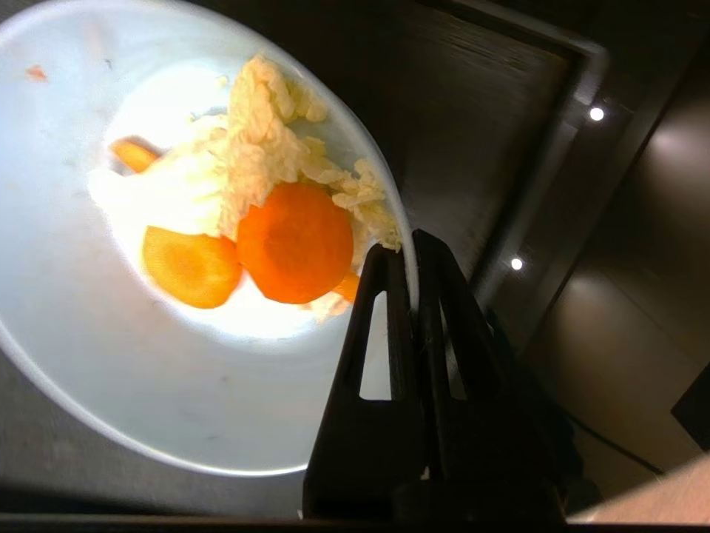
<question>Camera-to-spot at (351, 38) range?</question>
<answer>Around 5.7 inches</answer>
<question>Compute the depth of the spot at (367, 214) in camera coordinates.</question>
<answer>Around 5.6 inches</answer>
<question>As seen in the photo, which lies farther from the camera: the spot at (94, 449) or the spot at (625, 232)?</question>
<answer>The spot at (94, 449)</answer>
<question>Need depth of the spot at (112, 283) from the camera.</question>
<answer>Around 6.8 inches</answer>
